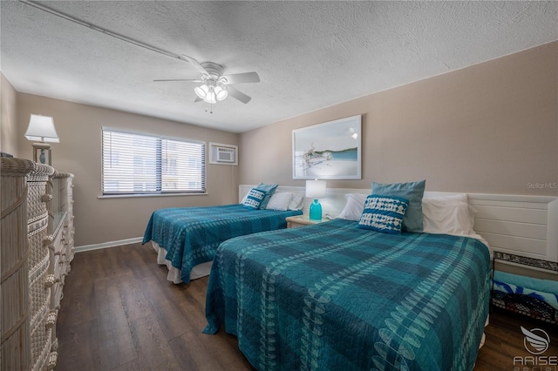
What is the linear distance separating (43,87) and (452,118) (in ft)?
16.0

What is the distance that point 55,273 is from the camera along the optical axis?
4.58ft

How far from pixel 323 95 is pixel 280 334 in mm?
2778

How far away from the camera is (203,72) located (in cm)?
210

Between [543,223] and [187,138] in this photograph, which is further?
[187,138]

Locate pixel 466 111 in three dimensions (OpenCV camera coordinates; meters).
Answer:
(1.91, -0.76, 2.12)

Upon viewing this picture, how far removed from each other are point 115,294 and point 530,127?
414 centimetres

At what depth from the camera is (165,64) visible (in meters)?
2.09

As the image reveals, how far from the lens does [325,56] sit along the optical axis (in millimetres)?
1972

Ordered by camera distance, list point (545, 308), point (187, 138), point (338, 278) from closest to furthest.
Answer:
point (338, 278) < point (545, 308) < point (187, 138)

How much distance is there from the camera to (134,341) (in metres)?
1.48

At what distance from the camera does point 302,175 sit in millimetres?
3672

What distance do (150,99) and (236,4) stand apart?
2264 millimetres

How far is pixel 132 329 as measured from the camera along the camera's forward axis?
160 cm

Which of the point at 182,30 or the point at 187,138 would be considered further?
the point at 187,138

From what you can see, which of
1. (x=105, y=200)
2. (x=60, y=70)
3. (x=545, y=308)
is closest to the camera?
(x=545, y=308)

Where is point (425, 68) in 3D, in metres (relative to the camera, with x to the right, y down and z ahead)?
(1.53, -1.22, 2.16)

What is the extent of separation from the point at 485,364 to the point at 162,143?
4.90 metres

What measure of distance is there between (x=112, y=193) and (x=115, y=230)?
623 millimetres

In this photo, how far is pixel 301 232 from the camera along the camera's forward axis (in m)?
1.81

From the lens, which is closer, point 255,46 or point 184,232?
point 255,46

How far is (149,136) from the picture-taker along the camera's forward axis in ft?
12.7

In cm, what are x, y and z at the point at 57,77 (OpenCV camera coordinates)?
(-252, -124, 236)
